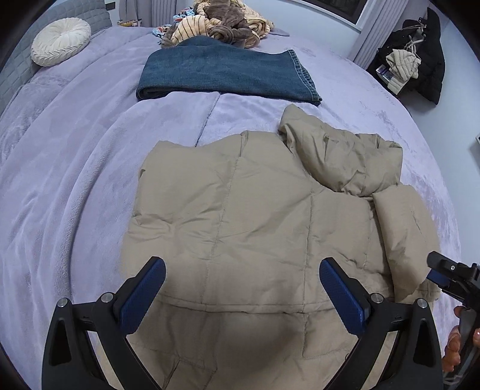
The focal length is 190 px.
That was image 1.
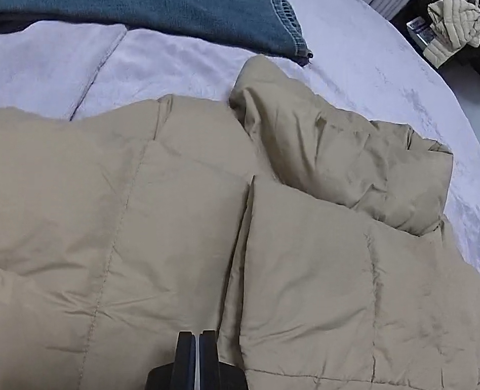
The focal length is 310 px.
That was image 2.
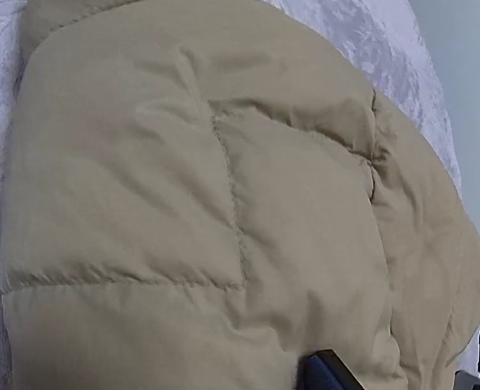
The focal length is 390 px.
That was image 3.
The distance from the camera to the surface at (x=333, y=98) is 0.154 m.
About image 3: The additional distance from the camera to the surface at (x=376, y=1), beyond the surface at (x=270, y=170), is 0.472 m.
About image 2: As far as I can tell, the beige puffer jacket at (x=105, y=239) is 0.145 m from the camera.
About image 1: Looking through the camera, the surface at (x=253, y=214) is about 0.195 m away.
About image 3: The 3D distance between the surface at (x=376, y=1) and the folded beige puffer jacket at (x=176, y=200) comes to 0.650 m.
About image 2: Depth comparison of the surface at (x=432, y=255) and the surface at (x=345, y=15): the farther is the surface at (x=345, y=15).
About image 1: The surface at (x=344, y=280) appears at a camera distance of 0.078 m.
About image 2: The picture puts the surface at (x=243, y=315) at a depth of 0.157 m.
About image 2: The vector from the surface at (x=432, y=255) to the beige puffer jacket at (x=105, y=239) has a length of 0.268 m.
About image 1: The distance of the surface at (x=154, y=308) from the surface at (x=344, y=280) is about 0.161 m.
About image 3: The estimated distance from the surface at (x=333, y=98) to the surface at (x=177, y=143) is 0.071 m.
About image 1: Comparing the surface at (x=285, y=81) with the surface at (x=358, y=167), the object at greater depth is the surface at (x=285, y=81).
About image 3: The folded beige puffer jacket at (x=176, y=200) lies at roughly 0.114 m from the camera.
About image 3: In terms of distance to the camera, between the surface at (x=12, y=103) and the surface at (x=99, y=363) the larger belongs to the surface at (x=12, y=103).
